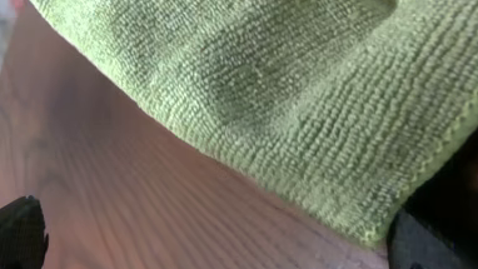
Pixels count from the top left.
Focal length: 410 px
Is the cloth at (317, 1) on the left or right of the gripper as seen in the photo? Reply in plain English.
Right for the cloth at (317, 1).
If the end effector travels 3 inches straight along where it's pointed, does it stop short of the cloth at (317, 1)? Yes or no?
No.
From the gripper's perspective, how far above or below its aim is the cloth at (317, 1)? No need to be exact. Reply in plain English.
2 inches up in the tool frame.
